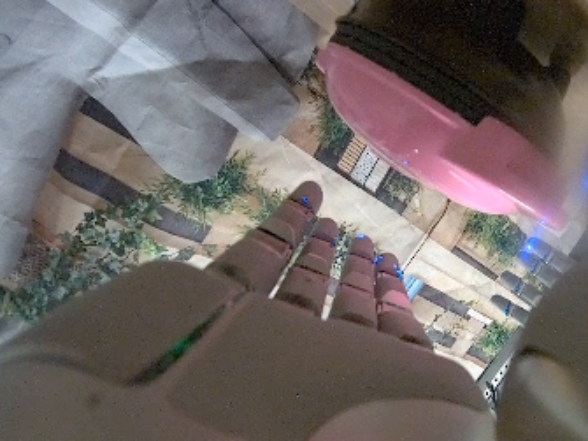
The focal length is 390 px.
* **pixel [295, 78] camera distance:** 22.6 inches
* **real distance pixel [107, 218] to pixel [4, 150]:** 4.9 inches
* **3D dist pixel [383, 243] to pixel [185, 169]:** 13.7 inches
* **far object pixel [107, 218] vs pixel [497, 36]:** Pixel [107, 218]
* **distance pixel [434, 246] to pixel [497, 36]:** 26.1 inches
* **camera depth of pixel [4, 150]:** 22.3 inches
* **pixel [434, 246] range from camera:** 29.4 inches
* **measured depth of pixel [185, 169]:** 22.8 inches
